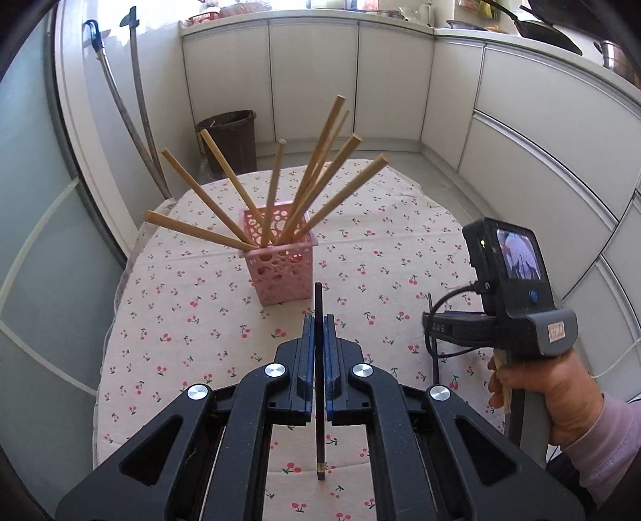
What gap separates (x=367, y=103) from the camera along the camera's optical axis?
104.1 centimetres

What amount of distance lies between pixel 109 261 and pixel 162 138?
59.4cm

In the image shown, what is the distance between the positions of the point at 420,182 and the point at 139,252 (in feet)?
3.630

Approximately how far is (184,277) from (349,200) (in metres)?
0.316

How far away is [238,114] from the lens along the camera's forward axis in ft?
3.108

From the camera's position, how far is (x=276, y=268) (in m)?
0.255

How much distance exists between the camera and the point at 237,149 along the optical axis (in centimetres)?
88.0

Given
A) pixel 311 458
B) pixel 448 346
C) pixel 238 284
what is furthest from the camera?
pixel 238 284

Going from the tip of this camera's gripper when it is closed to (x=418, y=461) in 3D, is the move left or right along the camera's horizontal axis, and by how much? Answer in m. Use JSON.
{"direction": "right", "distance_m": 0.022}

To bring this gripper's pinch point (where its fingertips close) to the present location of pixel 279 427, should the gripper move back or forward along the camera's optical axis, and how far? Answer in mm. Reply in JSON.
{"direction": "forward", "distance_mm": 73}

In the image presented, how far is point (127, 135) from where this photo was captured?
0.458 meters

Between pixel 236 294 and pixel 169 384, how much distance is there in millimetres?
150

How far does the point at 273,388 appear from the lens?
0.070 meters

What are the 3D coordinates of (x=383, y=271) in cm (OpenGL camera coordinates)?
(8.8, -1.3, -34.3)

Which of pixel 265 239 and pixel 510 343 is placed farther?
pixel 265 239

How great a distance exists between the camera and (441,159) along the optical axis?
43.36 inches

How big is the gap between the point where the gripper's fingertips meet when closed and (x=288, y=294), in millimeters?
173

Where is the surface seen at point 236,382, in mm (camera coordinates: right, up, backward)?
(-91, -130, -235)

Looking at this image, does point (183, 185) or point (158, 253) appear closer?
point (158, 253)

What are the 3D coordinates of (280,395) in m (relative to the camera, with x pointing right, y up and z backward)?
(-0.013, -0.042, -0.069)

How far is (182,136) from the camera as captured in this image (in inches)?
33.53

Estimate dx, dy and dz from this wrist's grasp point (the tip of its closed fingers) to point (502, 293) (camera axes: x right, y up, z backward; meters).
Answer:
(0.129, 0.013, -0.008)

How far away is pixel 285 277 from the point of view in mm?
272

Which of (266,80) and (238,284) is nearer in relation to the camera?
(238,284)

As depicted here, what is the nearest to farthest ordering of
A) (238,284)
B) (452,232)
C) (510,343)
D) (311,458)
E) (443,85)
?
(510,343)
(311,458)
(238,284)
(452,232)
(443,85)

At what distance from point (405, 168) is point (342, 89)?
506 millimetres

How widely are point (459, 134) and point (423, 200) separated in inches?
29.02
